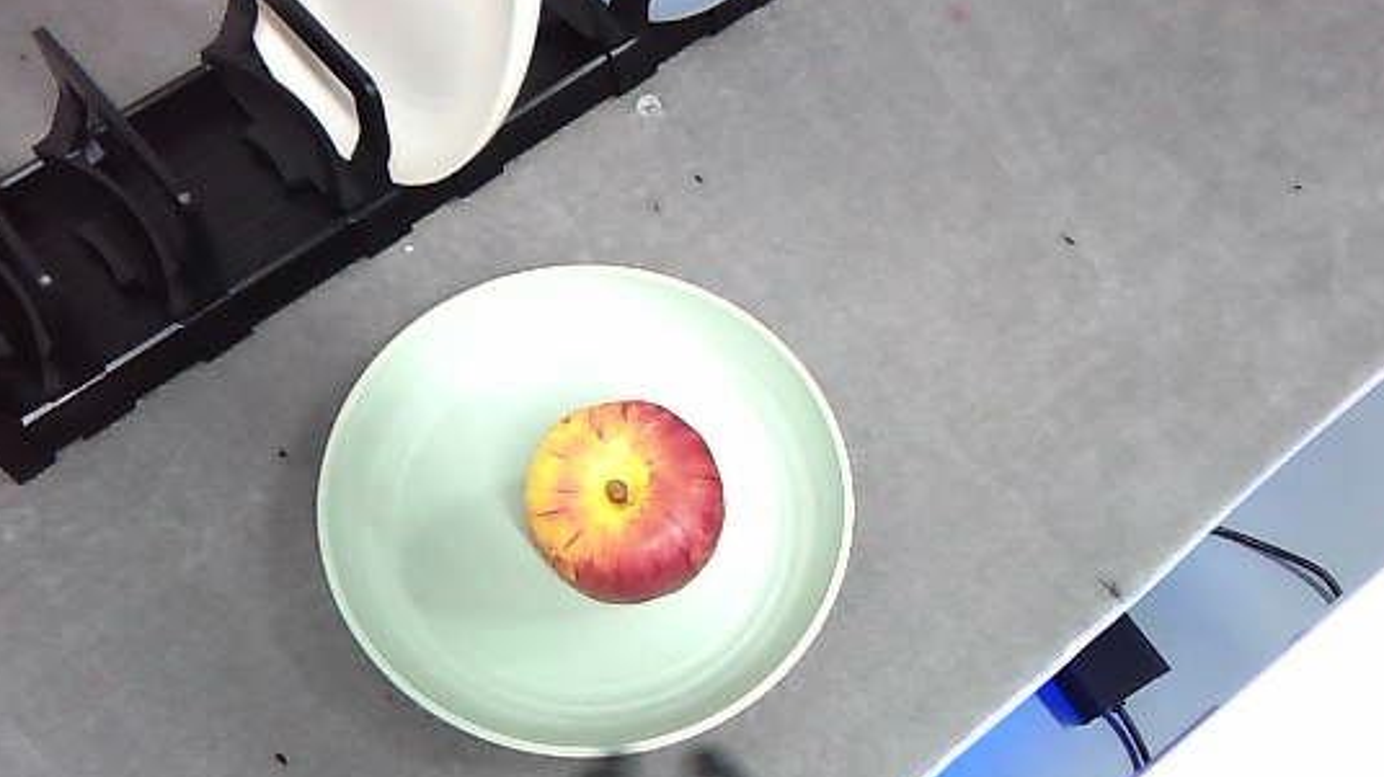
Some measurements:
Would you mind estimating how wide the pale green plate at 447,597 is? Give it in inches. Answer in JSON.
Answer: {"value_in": 7.8}
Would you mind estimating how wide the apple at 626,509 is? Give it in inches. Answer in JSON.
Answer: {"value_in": 2.6}
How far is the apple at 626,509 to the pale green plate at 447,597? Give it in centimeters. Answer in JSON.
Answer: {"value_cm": 9.3}
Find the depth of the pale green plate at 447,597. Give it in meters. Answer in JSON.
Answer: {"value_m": 0.443}
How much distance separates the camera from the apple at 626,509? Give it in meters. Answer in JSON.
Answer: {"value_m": 0.388}
